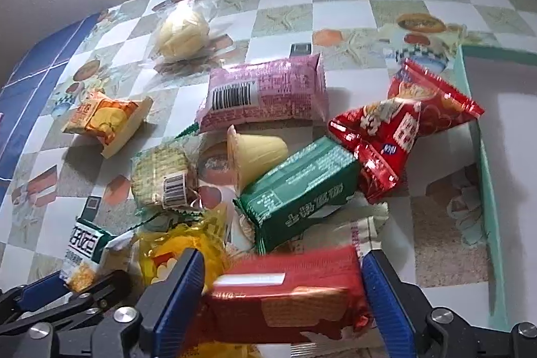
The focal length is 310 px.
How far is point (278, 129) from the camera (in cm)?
24.4
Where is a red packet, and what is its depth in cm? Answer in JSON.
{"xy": [445, 107], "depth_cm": 17.2}
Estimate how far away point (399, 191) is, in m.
0.20
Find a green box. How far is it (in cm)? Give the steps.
Position in the image: (318, 178)
Opposite edges: (252, 223), (353, 155)
Size in pixels = √((353 − 252)² + (223 − 155)²) = 122 px
Real size ≈ 6.9 cm
Distance = focal length × real size ÷ size in pixels = 310 × 6.9 ÷ 122 = 17.5 cm
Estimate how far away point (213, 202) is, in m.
0.22
